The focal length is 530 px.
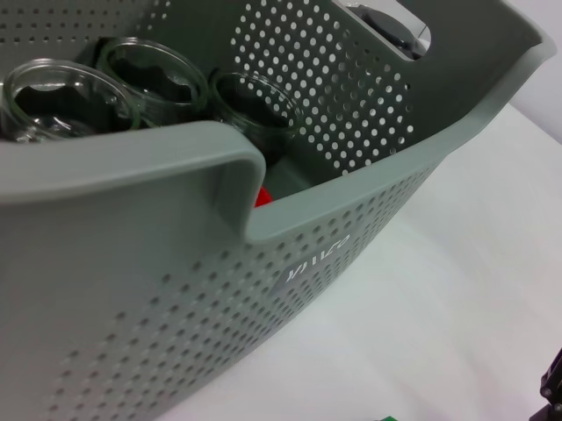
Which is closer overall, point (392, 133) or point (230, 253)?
point (230, 253)

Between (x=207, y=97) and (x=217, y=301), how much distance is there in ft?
0.785

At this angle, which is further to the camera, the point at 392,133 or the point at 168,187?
the point at 392,133

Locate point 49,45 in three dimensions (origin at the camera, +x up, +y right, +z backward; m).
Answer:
(0.115, -0.154, -0.368)

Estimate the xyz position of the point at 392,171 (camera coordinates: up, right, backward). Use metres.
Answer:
(0.015, 0.041, -0.189)

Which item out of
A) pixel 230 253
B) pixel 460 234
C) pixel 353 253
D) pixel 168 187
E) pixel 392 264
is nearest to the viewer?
pixel 168 187

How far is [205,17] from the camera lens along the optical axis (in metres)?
0.429

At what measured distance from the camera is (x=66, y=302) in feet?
0.360

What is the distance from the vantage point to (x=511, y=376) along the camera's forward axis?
391 millimetres

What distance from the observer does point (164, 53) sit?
39.6 cm

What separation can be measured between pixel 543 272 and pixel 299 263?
0.399 metres

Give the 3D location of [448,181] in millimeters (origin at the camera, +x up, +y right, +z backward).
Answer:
(34, 182, -565)

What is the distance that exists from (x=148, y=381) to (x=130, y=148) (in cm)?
13.2

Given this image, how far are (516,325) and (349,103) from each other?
227 millimetres

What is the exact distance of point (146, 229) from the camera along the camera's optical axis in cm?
10.8

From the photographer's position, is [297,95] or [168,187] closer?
[168,187]

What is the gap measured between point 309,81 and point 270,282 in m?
0.251

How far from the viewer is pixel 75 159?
75mm

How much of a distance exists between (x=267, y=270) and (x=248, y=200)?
0.078 m

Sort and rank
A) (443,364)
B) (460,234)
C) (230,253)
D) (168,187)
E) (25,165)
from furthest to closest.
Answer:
(460,234), (443,364), (230,253), (168,187), (25,165)

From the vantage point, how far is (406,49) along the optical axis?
0.424 meters

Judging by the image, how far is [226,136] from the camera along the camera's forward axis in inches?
3.71

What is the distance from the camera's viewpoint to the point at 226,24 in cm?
43.2
